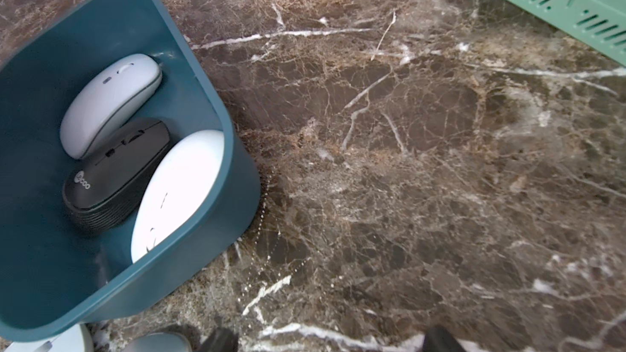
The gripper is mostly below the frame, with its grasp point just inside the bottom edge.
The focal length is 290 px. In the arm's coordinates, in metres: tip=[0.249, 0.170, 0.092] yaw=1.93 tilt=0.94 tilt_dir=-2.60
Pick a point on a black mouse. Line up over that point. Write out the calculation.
Black mouse: at (117, 171)
Going straight down, the gripper lands at: (358, 339)
Error right in the picture ≈ -0.174 m
Error up in the picture ≈ 0.103 m
Picture right, in the arm's axes = (cos(yaw), sin(yaw)) = (cos(1.93), sin(1.93)) = (-0.352, 0.936)
Picture up, in the arm's axes = (-sin(yaw), cos(yaw)) = (-0.936, -0.352)
Move = error right × picture right + error up × picture up = -0.174 × (-0.352, 0.936) + 0.103 × (-0.936, -0.352) = (-0.035, -0.199) m
Goal = tip + move = (0.249, 0.170) + (-0.035, -0.199) = (0.214, -0.029) m
Length of the move = √((-0.035)² + (-0.199)²) = 0.202 m
Lined up before moving (within 0.02 m)? 0.202 ≥ 0.02, so no
